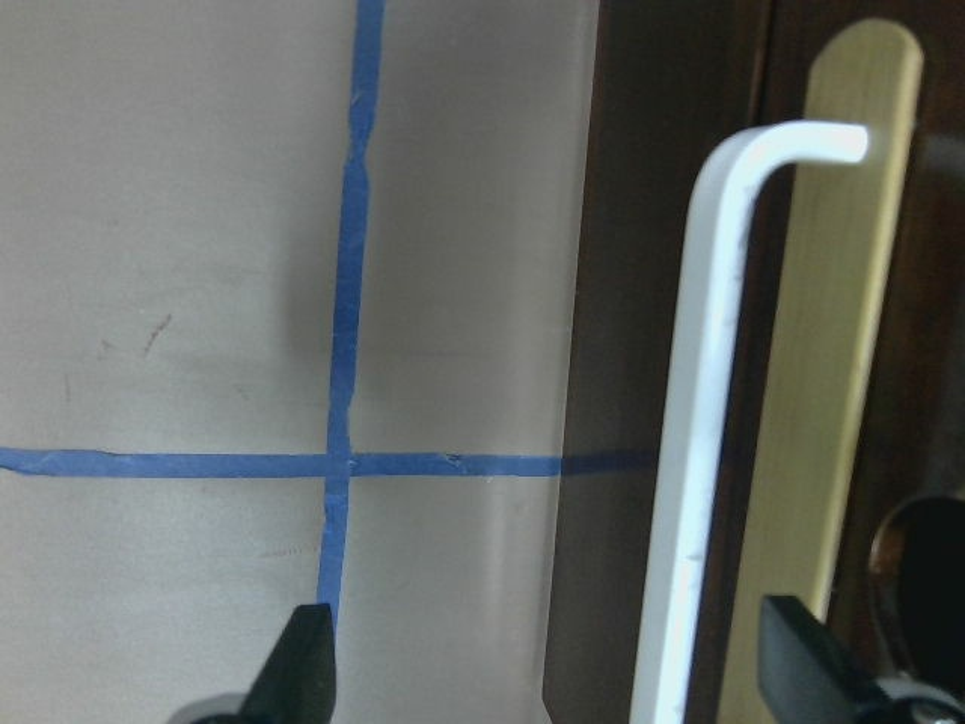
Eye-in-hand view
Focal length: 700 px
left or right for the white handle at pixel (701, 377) Confirmed: right.
